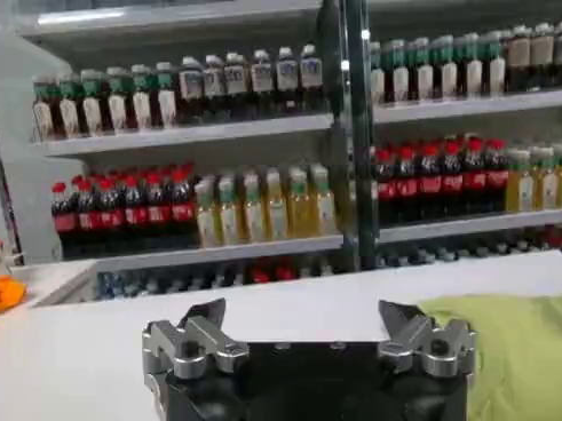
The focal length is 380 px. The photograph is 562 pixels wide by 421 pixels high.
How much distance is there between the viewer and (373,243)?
3.445 ft

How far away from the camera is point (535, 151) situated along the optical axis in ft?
3.791

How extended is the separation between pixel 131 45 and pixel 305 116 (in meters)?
0.666

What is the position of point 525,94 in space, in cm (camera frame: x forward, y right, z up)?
(111.3, 72.4, 34.3)

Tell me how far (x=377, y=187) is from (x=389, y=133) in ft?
1.432

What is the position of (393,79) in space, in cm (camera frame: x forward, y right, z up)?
(112.9, 33.5, 39.0)

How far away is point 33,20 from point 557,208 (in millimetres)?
1687

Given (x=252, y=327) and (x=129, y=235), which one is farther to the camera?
(x=129, y=235)

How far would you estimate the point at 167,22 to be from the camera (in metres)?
1.116

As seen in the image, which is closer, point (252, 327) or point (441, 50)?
point (252, 327)

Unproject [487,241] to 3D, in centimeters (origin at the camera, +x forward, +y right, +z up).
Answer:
(136.0, 74.5, -11.4)

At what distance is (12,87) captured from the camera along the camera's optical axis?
1.287 m

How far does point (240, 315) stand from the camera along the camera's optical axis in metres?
0.527

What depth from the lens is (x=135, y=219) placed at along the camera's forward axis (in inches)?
43.82

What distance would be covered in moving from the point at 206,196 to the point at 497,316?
2.794ft

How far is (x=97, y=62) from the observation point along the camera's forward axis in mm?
1345

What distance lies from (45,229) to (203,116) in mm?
776

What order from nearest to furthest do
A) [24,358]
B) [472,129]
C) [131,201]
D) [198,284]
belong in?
[24,358] < [131,201] < [198,284] < [472,129]

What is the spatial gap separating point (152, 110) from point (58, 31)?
36.3 cm

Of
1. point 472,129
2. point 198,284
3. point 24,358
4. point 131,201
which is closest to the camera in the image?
point 24,358

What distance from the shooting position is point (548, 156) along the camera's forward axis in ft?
3.735

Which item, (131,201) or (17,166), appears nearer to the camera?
(131,201)

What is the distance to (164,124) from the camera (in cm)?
111.8
